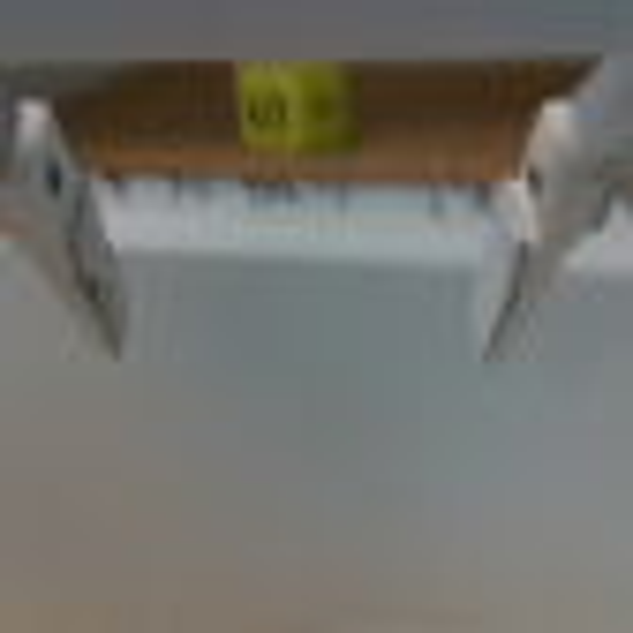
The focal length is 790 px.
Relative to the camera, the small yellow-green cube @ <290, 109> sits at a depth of 14 in.
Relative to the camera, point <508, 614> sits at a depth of 14 in.
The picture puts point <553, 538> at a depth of 13 in.
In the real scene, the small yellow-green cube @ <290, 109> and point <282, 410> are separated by 5 in, point to point.
